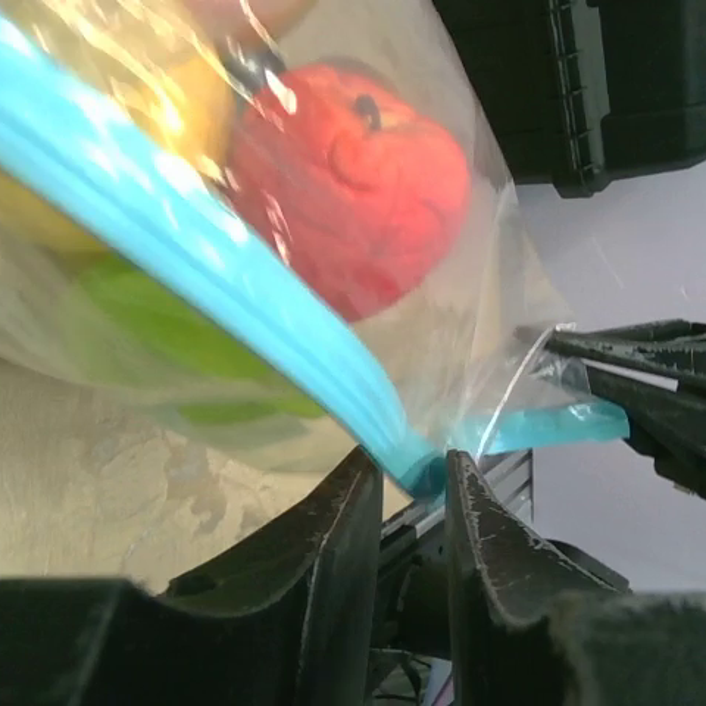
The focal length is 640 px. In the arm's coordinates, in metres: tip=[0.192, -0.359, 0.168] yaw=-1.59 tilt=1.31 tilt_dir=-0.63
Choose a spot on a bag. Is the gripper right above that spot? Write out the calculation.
Bag: at (191, 212)
Where the gripper would land: (5, 439)
Offset right in the picture ~ -0.069 m, ignoring height (the point only appears right of the landing spot because of the viewpoint)
Offset up in the picture ~ 0.040 m
Picture right, in the arm's axes = (cos(yaw), sin(yaw)) = (cos(-1.59), sin(-1.59)) = (-0.019, -1.000)
Picture up, in the arm's axes = (-sin(yaw), cos(yaw)) = (1.000, -0.019)
Move = offset right * picture right + offset up * picture up = -0.069 * (-0.019, -1.000) + 0.040 * (1.000, -0.019) = (0.041, 0.068) m
Target = tip + move = (0.192, -0.359) + (0.041, 0.068) = (0.233, -0.291) m
Distance to move = sqrt(0.041**2 + 0.068**2) = 0.079 m
Lined up (within 0.02 m)? 0.079 >= 0.02, so no
